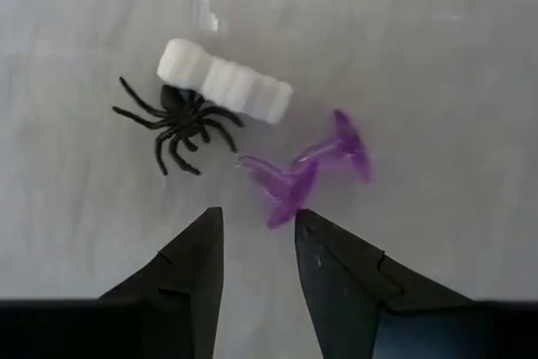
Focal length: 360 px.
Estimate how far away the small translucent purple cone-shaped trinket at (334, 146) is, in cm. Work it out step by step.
True size ≈ 1.8 cm
Edges: (331, 166), (341, 111)
Size in the image = √((341 − 331)² + (166 − 111)²) = 56 px
Distance = focal length × true size ÷ size in the image = 360 × 1.8 ÷ 56 = 11.6 cm
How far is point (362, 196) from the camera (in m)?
0.120
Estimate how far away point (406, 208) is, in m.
0.124
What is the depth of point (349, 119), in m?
0.114
